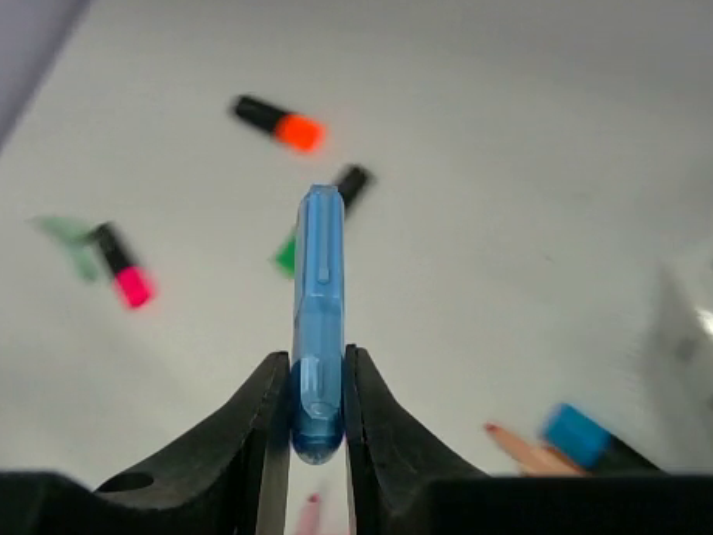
<question>depth of the spot at (668, 245)
(in centimetres) Answer in JSON.</question>
<answer>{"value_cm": 40}</answer>
<question>What's the camera's distance to the spot at (481, 267) in centimetres? Answer in JSON.</question>
<answer>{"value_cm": 44}</answer>
<question>Tell me how far it is between the spot at (668, 245) and the spot at (371, 241). (in centimetres) Answer in JSON.</question>
<answer>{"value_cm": 21}</answer>
<question>The spot at (101, 245) is it farther from camera than the spot at (371, 241)? Answer in JSON.</question>
<answer>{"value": true}</answer>
<question>Tell me how far into the scene the spot at (597, 390) sits, measured from the camera. (in centimetres) Answer in JSON.</question>
<answer>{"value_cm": 39}</answer>
<question>Could you estimate how far the spot at (506, 163) is from the camera in centimetres? Answer in JSON.</question>
<answer>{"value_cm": 46}</answer>
<question>Distance of the spot at (236, 521) from the lens in centimetres? Answer in JSON.</question>
<answer>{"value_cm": 7}</answer>
